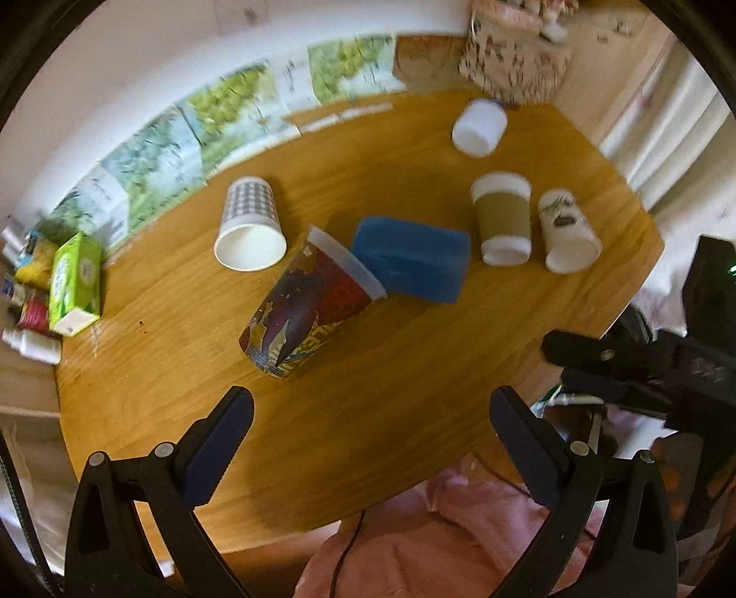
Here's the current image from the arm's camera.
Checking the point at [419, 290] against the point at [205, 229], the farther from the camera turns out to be the point at [205, 229].
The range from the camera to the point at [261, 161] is 33.2 cm.
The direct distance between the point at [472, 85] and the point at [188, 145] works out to 53.1 cm.
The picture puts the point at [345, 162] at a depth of 32.9 cm.
